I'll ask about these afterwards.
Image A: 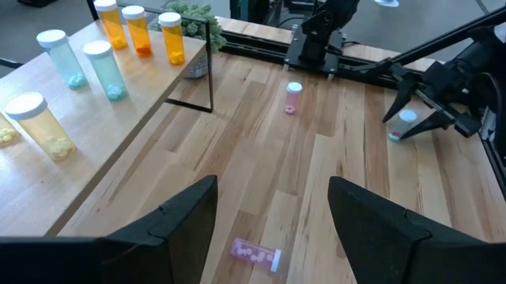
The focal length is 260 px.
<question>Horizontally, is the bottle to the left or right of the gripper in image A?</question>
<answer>left</answer>
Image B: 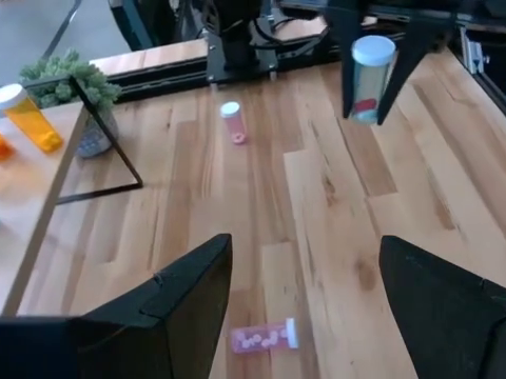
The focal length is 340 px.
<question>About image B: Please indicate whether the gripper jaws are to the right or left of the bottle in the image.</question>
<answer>right</answer>
